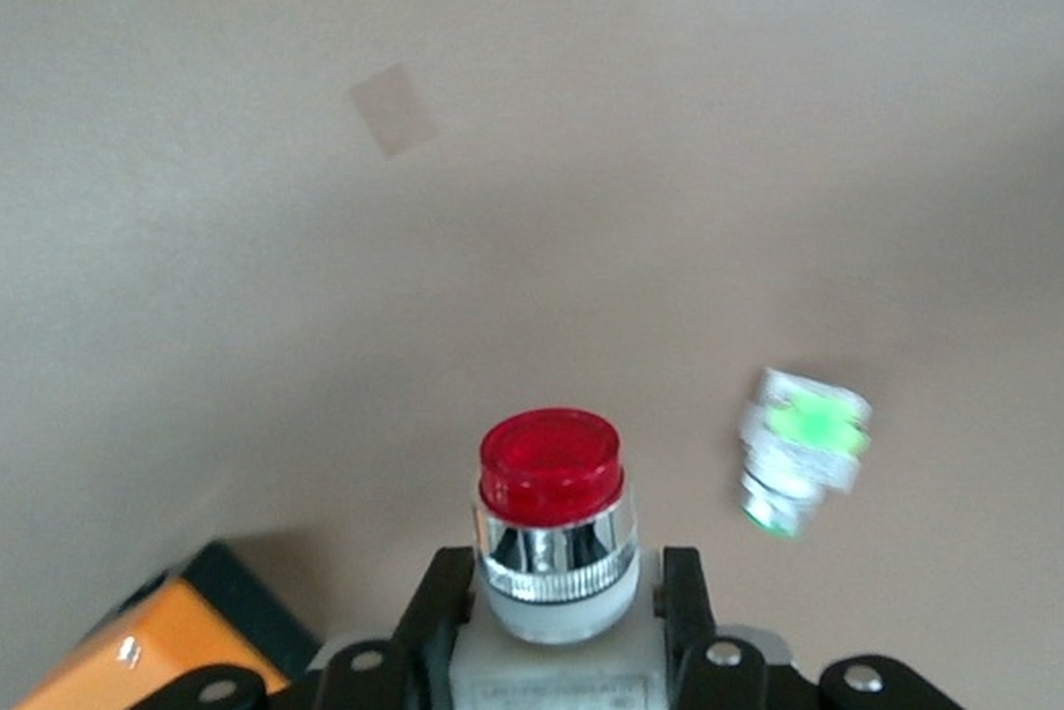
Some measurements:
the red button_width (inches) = 0.9
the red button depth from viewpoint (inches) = 5.3
